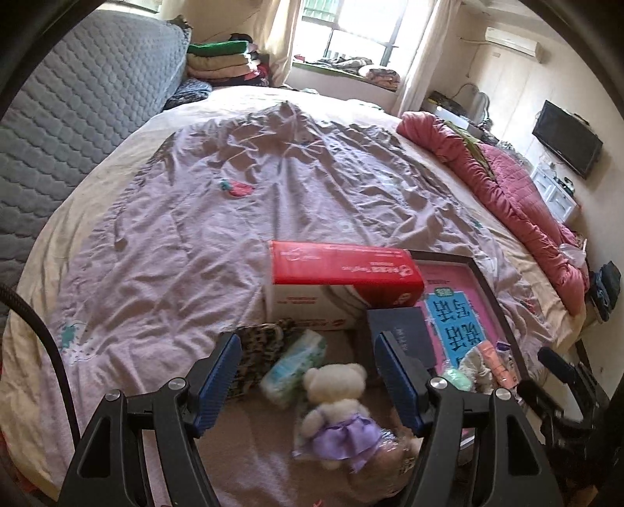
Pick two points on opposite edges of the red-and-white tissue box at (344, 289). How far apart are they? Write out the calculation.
True size ≈ 10.1 cm
Endpoints: (342, 329), (347, 244)
Size in pixels = √((347 - 342)² + (329 - 244)²) = 85 px
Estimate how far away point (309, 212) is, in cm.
41.2
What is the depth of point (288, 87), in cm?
186.5
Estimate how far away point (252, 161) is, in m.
0.490
